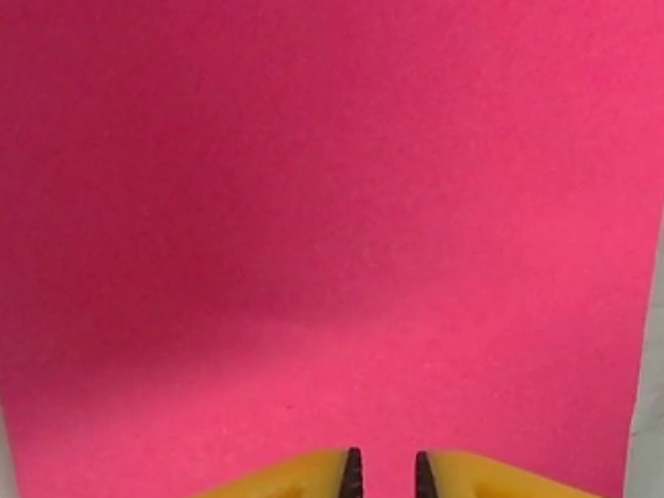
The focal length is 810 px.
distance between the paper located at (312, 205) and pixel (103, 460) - 5 cm
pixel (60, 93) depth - 9 cm
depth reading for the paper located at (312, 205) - 11 cm
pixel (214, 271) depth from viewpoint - 11 cm
